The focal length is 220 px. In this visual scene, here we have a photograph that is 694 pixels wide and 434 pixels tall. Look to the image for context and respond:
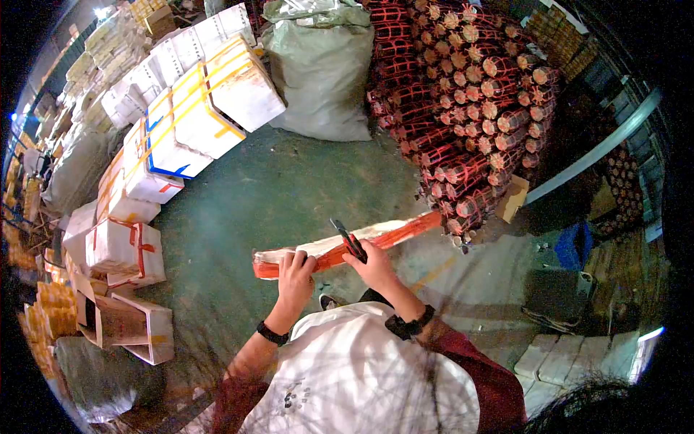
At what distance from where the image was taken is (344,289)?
5.071 ft

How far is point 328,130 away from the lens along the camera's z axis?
1744mm

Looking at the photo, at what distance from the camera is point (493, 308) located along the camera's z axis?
1.460m

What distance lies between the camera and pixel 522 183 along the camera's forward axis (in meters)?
1.538

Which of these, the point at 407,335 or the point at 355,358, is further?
the point at 407,335

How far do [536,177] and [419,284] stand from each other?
60.49 inches

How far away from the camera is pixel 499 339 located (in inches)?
51.85

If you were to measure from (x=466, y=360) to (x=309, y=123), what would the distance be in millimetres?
1748

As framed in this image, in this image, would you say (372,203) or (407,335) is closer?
(407,335)

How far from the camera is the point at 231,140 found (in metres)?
1.370

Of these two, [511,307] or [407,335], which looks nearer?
[407,335]

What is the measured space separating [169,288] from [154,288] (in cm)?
22.9

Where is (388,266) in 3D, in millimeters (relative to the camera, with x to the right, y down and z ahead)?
(103, 116, 468)

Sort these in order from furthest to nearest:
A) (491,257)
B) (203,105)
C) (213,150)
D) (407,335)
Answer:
(491,257), (213,150), (203,105), (407,335)

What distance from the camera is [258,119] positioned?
133.5cm

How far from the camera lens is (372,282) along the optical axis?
45.5cm

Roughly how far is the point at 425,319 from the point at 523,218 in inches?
77.72

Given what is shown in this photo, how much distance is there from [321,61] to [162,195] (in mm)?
1580

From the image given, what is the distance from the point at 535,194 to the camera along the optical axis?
1.487 m

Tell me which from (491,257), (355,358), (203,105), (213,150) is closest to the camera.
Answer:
(355,358)

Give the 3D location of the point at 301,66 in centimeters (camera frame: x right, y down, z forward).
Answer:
(-25.2, -93.9, 118.6)

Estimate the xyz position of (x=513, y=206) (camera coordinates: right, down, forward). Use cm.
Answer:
(159.1, -6.0, 158.7)

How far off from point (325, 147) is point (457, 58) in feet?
4.468
